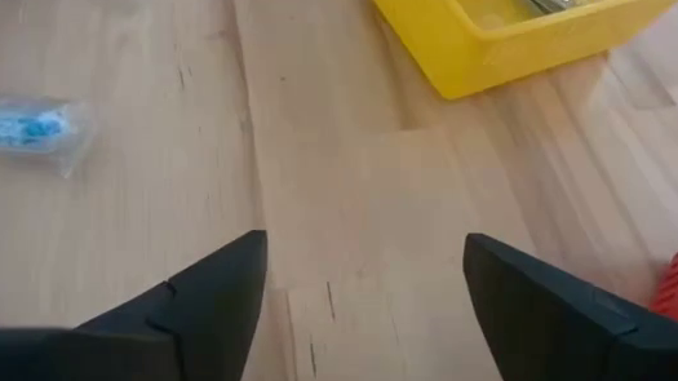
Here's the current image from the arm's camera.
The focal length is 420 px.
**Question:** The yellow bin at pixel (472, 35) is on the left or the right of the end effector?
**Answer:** right

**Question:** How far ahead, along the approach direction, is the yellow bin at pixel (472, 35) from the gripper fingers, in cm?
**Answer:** ~7.3 cm

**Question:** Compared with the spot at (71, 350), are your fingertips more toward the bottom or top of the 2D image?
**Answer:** top

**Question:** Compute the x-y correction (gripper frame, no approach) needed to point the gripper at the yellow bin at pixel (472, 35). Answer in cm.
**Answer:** 4.2 cm right and 5.0 cm up

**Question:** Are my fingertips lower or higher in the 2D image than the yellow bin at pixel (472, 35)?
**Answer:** lower

